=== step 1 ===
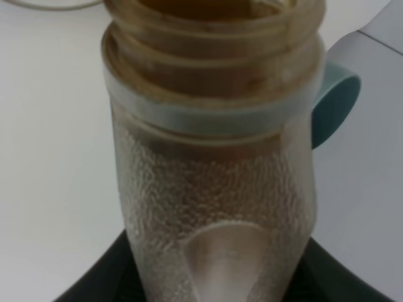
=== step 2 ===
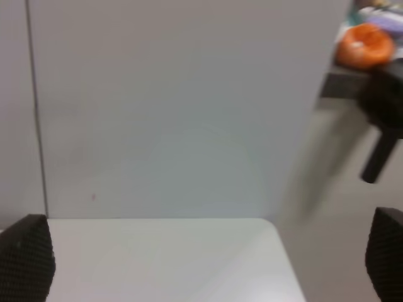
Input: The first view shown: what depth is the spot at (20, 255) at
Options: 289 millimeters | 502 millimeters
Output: 289 millimeters
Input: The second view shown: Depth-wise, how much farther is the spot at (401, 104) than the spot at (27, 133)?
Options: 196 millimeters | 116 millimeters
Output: 196 millimeters
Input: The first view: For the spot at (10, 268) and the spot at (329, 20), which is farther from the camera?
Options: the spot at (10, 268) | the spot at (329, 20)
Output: the spot at (329, 20)
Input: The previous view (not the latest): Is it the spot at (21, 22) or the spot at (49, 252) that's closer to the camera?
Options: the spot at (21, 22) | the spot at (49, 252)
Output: the spot at (21, 22)
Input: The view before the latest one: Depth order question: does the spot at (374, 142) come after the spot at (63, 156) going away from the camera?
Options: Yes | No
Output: Yes
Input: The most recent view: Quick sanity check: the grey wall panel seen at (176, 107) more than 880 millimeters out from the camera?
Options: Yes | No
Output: No
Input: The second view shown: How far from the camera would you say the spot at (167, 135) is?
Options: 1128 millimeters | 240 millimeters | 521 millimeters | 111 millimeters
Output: 521 millimeters
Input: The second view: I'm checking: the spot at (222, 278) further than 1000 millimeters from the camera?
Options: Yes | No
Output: No
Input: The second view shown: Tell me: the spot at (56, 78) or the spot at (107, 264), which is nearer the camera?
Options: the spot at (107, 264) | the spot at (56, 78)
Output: the spot at (56, 78)
